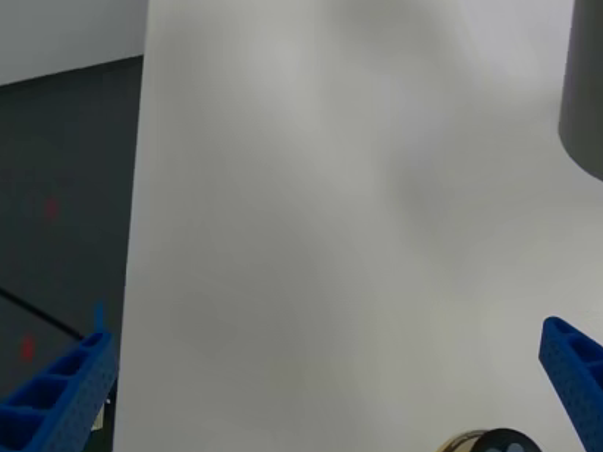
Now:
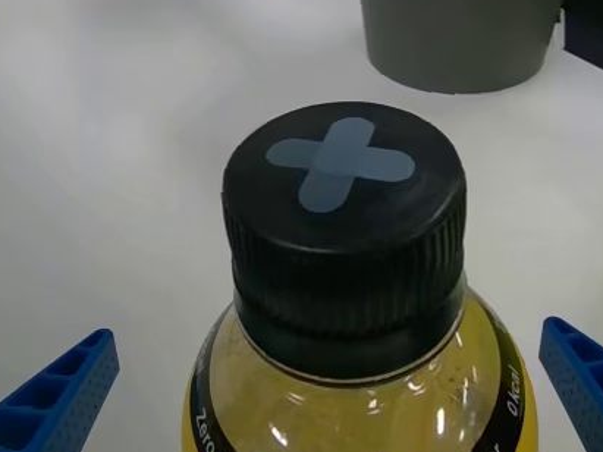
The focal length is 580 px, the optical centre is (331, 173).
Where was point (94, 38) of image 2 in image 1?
[338, 56]
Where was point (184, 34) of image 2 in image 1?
[409, 67]
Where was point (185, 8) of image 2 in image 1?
[413, 35]
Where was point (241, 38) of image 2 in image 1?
[456, 83]
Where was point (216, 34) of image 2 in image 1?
[436, 73]
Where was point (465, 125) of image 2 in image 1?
out of view
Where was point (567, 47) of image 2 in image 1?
out of view
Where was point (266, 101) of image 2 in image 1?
[467, 160]
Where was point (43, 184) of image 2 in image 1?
[300, 199]
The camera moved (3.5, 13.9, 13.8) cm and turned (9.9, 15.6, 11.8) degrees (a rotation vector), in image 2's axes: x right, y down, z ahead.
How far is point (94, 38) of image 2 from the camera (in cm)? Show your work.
In image 1: (338, 56)
Lens distortion: small
With the camera's turn undone = (338, 56) rotated by (-9.9, -15.6, -11.8) degrees = (164, 173)
Parallax in y = 173 - 38 = 135 px
Pixels from centre = 173 - 173 = 0 px
Depth = (focal length × move down - pixels from centre × move ahead) / parallax = (580 × 13.9 - 0 × 13.8) / 135 = (8062 - 0) / 135 = 8062 / 135 = 59.7 cm
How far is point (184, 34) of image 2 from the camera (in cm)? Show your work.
In image 1: (409, 67)
Lens distortion: small
With the camera's turn undone = (409, 67) rotated by (-9.9, -15.6, -11.8) degrees = (238, 171)
Parallax in y = 171 - 34 = 137 px
Pixels from centre = 171 - 173 = -2 px
Depth = (focal length × move down - pixels from centre × move ahead) / parallax = (580 × 13.9 - (-2) × 13.8) / 137 = (8062 - (-27.6)) / 137 = 8089.6 / 137 = 59.0 cm
